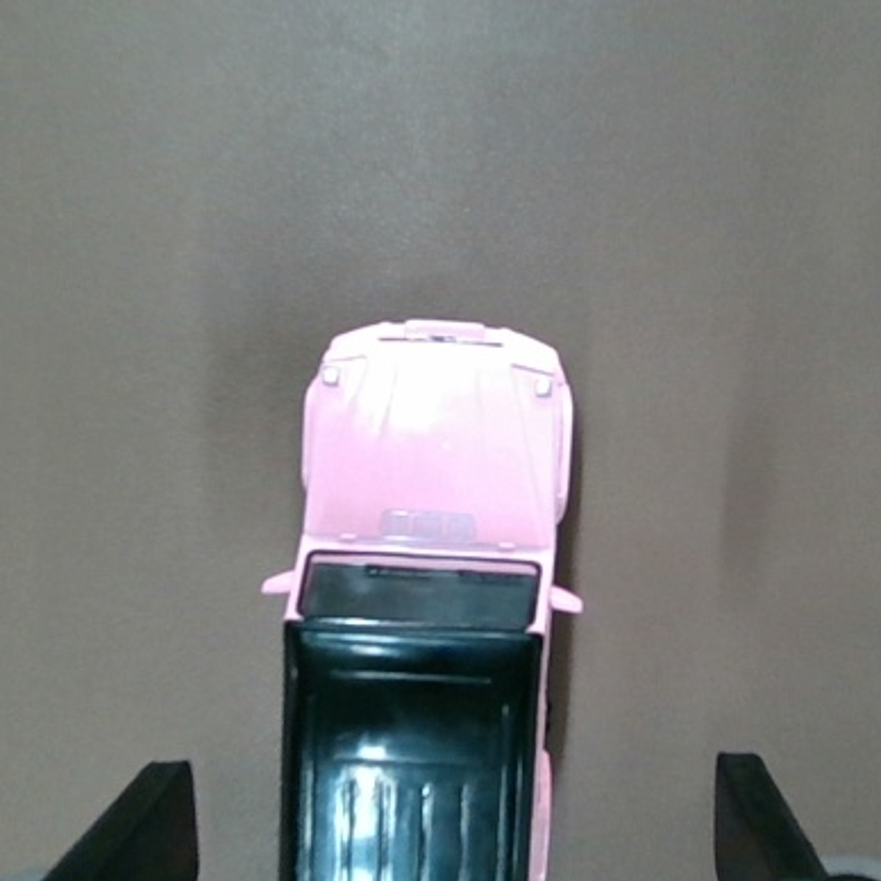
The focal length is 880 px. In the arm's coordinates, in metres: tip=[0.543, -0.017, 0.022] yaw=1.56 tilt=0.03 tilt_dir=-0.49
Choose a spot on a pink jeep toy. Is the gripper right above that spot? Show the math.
Pink jeep toy: at (421, 591)
Going straight down, the gripper lands at: (460, 776)
Gap right in the picture ≈ -0.005 m
Gap up in the picture ≈ 0.038 m
Picture right, in the arm's axes = (cos(yaw), sin(yaw)) = (cos(1.56), sin(1.56)) = (0.011, 1.000)
Picture up, in the arm's axes = (-sin(yaw), cos(yaw)) = (-1.000, 0.011)
Move = gap right × picture right + gap up × picture up = -0.005 × (0.011, 1.000) + 0.038 × (-1.000, 0.011) = (-0.038, -0.005) m
Goal = tip + move = (0.543, -0.017) + (-0.038, -0.005) = (0.505, -0.022) m
Distance to move = √((-0.038)² + (-0.005)²) = 0.038 m
Lined up (within 0.02 m)? 0.038 ≥ 0.02, so no
